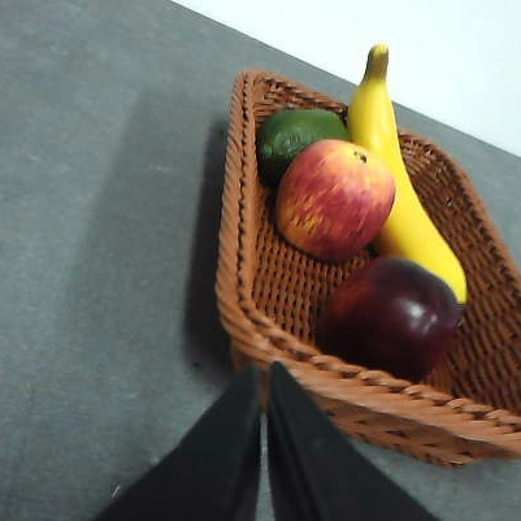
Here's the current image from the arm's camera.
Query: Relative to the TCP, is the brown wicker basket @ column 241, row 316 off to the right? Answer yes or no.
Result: No
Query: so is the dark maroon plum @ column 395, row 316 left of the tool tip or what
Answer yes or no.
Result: No
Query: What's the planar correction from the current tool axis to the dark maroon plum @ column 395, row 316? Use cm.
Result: Right 6.1 centimetres / down 6.0 centimetres
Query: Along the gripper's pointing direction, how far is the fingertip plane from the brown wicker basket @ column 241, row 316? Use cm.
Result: 9.8 centimetres
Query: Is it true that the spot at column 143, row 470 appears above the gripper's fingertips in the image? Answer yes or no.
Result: No
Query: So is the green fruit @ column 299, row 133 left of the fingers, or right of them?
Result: Right
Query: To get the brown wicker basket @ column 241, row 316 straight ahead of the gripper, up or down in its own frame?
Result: Down
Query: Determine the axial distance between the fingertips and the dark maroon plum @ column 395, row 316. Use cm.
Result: 14.2 centimetres
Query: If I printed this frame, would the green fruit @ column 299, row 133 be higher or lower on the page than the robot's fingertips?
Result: Higher
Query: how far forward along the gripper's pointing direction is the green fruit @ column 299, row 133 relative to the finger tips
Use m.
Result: 0.290 metres
